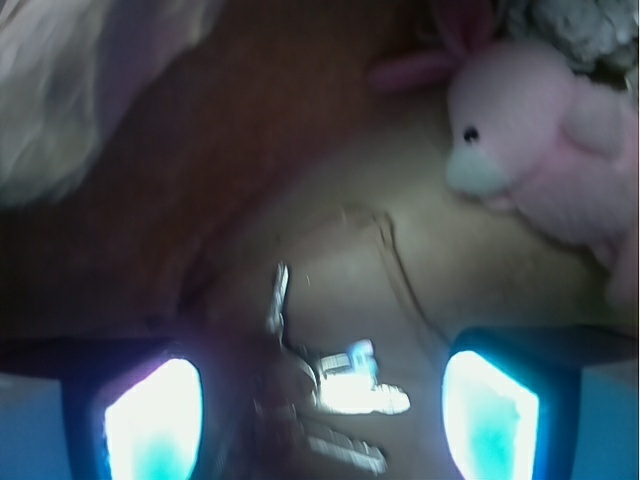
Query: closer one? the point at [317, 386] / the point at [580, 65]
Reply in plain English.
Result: Checking the point at [317, 386] against the point at [580, 65], the one with less depth is the point at [580, 65].
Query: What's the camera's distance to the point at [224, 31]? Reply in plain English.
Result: The z-distance from the camera to the point at [224, 31] is 7.8 cm.
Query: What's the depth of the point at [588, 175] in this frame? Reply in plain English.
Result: From the viewpoint of this photo, the point at [588, 175] is 7.2 cm away.
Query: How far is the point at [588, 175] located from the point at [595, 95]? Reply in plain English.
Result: The distance from the point at [588, 175] to the point at [595, 95] is 1.8 cm.
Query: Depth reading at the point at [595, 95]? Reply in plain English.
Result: The depth of the point at [595, 95] is 6.8 cm.
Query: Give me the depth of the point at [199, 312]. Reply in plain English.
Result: The point at [199, 312] lies at roughly 14.1 cm from the camera.
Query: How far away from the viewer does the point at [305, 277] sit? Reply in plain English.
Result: The camera's distance to the point at [305, 277] comes out to 12.6 cm.
